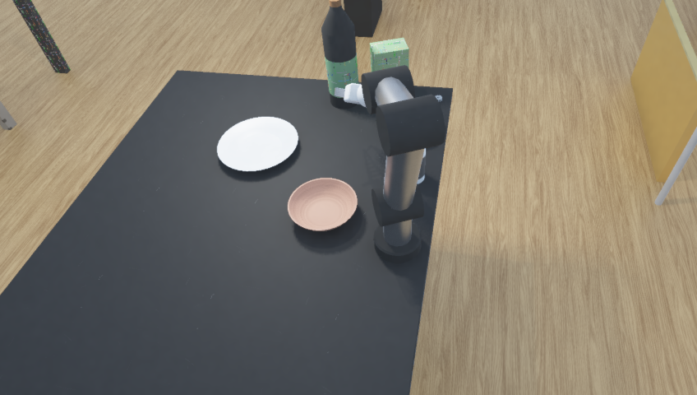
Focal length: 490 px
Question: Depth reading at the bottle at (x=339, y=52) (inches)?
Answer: 51.3

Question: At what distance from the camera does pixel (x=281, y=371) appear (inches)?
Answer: 36.2

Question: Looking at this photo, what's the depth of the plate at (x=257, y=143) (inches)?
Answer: 53.6

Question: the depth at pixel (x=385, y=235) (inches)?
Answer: 41.3

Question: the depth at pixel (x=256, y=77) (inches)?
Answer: 62.5

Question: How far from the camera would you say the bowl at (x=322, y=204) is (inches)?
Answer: 46.8

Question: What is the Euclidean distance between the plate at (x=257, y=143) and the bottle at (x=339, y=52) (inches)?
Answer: 13.0

